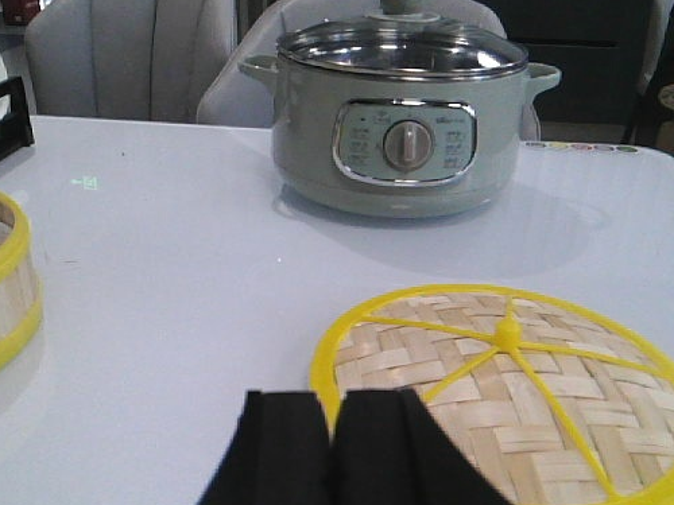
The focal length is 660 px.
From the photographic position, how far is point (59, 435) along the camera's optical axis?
352 mm

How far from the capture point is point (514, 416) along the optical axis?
1.091ft

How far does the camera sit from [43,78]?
145.0 cm

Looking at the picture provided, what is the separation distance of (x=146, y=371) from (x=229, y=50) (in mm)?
1065

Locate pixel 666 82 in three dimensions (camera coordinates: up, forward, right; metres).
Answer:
(0.515, 2.059, 1.000)

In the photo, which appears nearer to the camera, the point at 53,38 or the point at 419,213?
the point at 419,213

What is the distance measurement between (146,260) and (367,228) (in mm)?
198

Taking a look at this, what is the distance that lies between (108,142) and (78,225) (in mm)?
239

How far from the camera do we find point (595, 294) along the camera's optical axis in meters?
0.516

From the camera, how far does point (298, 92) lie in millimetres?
578

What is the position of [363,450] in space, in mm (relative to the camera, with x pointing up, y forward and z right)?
(-29, 96, 4)

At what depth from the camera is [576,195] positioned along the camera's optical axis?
69.9cm

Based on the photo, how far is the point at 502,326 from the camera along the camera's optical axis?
382 mm

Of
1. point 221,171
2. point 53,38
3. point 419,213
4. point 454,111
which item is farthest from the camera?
point 53,38

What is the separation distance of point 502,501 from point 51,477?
1.002ft

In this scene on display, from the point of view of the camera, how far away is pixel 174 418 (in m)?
0.368

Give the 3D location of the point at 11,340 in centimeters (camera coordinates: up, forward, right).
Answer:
(-5.4, 40.4, -19.9)

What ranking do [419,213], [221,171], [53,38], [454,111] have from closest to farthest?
[454,111], [419,213], [221,171], [53,38]

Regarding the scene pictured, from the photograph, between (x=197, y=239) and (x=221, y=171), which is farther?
(x=221, y=171)

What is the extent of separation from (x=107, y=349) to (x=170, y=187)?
0.283 m

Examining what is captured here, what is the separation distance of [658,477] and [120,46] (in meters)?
1.440

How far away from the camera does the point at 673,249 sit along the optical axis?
1.943ft
